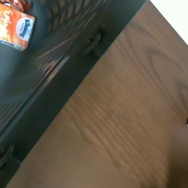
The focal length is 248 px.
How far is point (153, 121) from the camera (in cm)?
54.5
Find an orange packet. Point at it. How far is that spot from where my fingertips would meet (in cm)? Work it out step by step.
Where the fingertips would meet: pixel (73, 186), depth ≈ 9.5 cm
Orange packet: pixel (7, 24), depth ≈ 36.6 cm
Ahead = object depth − fingertip depth = 36.6 − 9.5 = 27.1 cm
Right of the fingertips ≈ -10.1 cm
Down from the fingertips ≈ -14.4 cm
Distance = √(ahead² + right² + down²) = √(27.1² + (-10.1)² + (-14.4)²) = 32.3 cm
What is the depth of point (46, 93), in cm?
16.0
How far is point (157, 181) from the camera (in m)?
0.535
